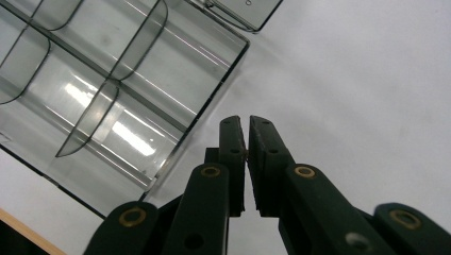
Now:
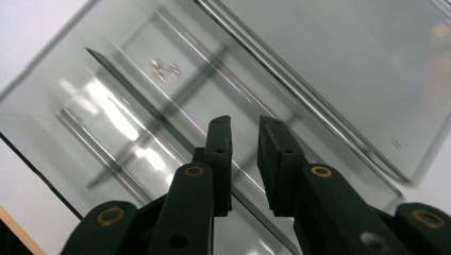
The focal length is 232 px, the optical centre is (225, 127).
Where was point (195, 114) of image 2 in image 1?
[83, 27]
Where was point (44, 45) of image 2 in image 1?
out of view
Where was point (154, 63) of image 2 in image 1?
out of view
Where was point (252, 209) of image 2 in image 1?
[154, 110]
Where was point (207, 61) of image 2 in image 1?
out of view
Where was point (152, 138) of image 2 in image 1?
[47, 58]
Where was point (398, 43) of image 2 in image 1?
out of view
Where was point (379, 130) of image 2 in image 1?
[261, 13]
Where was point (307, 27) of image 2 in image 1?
out of view
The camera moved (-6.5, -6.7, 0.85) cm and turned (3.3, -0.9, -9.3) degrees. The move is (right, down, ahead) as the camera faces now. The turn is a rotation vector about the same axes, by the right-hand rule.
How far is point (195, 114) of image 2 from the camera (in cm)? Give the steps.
Same point in image 1: (83, 27)
Lens distortion: small
Without the rotation = (83, 27) rotated by (-3.3, 0.9, 9.3) degrees = (108, 23)
Shift in y = 23 - 114 = -91 px
Pixels from centre = 23 - 127 = -104 px
Depth = (focal length · move down - pixels from centre · move ahead) / shift = (232 · (-6.7) - (-104) · 0.85) / (-91) = (-1554.4 - (-88.4)) / (-91) = -1466 / (-91) = 16.1 cm
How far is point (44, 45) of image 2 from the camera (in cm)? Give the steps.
Same point in image 1: out of view, so can't triangulate
Estimated depth ≈ 16.4 cm
